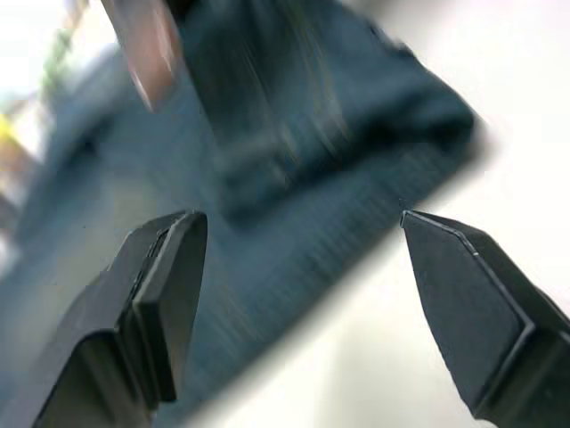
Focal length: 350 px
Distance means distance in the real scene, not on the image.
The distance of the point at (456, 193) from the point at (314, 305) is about 69 millimeters.
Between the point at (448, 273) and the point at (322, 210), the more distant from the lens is the point at (322, 210).
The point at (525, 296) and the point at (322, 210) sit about 96 millimeters from each other.
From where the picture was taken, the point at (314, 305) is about 139 millimeters away.
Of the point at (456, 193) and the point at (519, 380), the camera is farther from the point at (456, 193).
